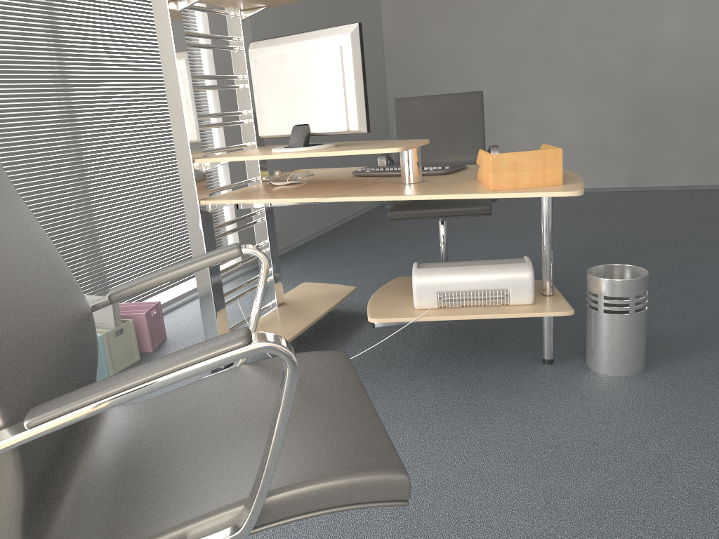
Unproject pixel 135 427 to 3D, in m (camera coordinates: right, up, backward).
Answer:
(-0.42, -0.29, -1.16)

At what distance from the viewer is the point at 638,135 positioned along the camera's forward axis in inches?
231

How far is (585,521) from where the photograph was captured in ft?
5.04

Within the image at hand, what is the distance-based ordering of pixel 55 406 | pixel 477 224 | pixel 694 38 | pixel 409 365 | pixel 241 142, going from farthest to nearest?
pixel 694 38 > pixel 477 224 > pixel 241 142 > pixel 409 365 > pixel 55 406

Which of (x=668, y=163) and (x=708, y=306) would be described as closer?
(x=708, y=306)

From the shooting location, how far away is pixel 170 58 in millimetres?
2272

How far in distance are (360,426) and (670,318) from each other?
224 cm

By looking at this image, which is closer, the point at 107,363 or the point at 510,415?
the point at 510,415

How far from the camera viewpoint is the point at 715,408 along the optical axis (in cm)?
199

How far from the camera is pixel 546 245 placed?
2.29 meters

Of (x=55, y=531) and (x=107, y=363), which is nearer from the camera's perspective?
(x=55, y=531)

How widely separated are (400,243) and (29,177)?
2592 mm

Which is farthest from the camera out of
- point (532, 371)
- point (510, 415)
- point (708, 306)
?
point (708, 306)

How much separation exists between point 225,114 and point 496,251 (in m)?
2.23

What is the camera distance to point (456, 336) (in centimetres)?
278

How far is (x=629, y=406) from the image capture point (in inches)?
80.8

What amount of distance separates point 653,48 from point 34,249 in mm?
5921

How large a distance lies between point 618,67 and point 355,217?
2.81 meters

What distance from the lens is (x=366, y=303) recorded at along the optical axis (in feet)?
11.0

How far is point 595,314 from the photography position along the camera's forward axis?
2.27 meters

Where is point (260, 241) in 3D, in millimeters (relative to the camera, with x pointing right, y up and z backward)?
(-463, 129, -2899)

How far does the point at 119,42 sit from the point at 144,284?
250cm

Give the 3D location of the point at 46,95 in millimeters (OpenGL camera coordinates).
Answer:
(-1426, 795, -2839)
